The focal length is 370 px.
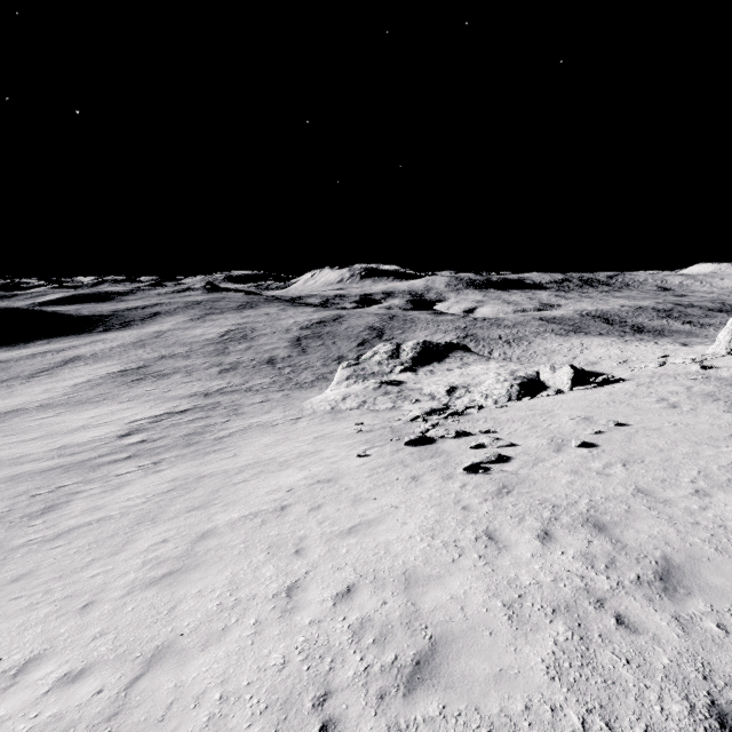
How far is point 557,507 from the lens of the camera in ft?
27.8

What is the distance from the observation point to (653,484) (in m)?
9.02

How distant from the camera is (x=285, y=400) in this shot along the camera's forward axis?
1458 inches

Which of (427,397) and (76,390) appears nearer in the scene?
(427,397)

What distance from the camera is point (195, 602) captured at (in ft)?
22.4

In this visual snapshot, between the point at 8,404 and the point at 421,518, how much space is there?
192 feet

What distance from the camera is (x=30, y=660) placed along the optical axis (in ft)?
19.2

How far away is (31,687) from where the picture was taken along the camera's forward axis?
529cm

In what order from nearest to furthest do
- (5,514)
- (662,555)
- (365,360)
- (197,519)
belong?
(662,555), (197,519), (5,514), (365,360)

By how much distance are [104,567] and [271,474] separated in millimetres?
6359

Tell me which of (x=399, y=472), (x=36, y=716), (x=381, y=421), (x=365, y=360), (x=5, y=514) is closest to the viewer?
(x=36, y=716)

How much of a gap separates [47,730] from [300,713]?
3235 mm

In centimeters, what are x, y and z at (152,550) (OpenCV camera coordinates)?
(-535, 463, 917)

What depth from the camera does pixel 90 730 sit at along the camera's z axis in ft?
14.6

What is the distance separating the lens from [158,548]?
9250 mm

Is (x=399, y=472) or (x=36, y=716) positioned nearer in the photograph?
(x=36, y=716)

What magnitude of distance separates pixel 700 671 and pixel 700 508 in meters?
4.77

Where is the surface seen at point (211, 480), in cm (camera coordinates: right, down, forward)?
(-616, 457, 1455)

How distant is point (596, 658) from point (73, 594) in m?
9.58

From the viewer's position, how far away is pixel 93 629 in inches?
253

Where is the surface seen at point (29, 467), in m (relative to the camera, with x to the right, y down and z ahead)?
(-18.38, 5.52, 19.97)

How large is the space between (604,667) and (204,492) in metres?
12.4

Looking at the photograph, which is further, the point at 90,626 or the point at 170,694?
the point at 90,626
